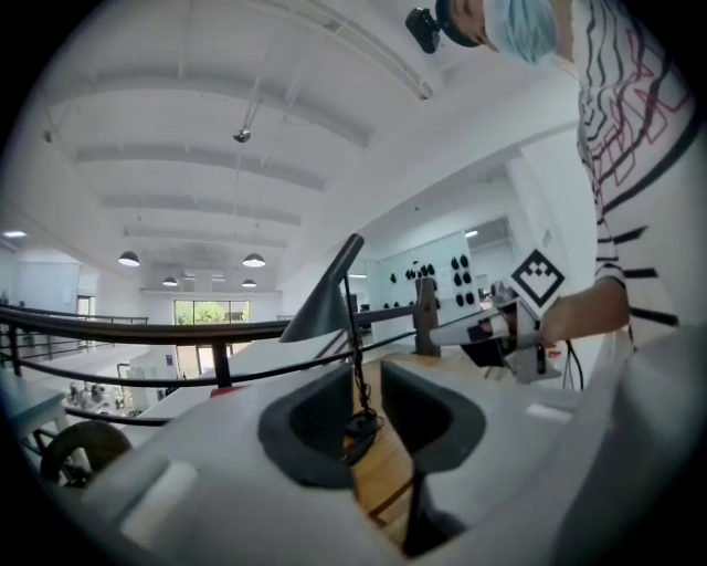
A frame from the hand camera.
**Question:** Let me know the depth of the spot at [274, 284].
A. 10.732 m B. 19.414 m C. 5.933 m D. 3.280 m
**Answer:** C. 5.933 m

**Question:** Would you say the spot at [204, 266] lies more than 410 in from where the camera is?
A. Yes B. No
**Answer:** B. No

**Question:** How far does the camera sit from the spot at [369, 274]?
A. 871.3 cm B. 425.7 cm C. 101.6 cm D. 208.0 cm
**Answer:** B. 425.7 cm

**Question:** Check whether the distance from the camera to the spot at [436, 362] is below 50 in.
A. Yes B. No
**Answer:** A. Yes

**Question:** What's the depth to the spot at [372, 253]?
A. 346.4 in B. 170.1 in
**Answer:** B. 170.1 in

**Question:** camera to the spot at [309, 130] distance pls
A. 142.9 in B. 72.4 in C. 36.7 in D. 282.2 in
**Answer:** B. 72.4 in

